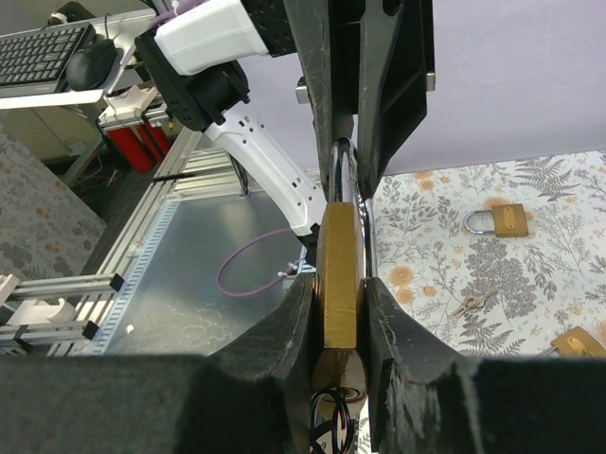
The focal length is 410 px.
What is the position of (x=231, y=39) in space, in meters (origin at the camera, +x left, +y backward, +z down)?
(0.065, -0.386, -0.173)

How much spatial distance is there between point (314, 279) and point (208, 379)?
9.5 cm

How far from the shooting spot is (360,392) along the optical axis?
0.378ft

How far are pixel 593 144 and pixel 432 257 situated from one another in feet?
1.411

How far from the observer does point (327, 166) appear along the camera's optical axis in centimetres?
17.2

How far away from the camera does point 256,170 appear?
55.7cm

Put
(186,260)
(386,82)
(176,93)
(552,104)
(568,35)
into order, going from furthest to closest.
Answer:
1. (186,260)
2. (552,104)
3. (568,35)
4. (176,93)
5. (386,82)

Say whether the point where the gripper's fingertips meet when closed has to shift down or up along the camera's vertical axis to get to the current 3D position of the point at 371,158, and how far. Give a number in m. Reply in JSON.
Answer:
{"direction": "up", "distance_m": 0.049}

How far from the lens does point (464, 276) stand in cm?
62.2

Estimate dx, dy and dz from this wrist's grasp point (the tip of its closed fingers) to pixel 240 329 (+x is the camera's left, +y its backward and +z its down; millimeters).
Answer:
(115, -540, 150)

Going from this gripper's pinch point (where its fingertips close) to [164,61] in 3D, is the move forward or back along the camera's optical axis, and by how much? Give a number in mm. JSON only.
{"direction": "forward", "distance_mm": 320}

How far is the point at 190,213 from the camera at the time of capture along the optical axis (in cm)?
95.8

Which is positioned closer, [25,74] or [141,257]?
[25,74]

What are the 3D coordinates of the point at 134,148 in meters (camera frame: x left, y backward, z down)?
(1.076, -2.768, -0.510)

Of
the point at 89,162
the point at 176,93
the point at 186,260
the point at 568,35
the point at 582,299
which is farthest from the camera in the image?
the point at 89,162

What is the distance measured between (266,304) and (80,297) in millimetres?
425

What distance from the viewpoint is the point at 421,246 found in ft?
2.259

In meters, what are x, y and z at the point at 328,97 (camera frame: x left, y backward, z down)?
(-0.011, -0.174, -0.055)

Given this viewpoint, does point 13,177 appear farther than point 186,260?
Yes

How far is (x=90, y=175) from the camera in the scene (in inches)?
110.87

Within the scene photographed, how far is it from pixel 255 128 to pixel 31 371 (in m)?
0.527

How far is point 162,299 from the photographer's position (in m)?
0.795

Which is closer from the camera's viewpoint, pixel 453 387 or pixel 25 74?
pixel 453 387

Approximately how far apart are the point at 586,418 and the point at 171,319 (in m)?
0.782

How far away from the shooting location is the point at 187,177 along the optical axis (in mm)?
1072

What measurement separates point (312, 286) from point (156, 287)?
0.759m

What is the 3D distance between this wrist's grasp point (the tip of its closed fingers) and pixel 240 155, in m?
0.424
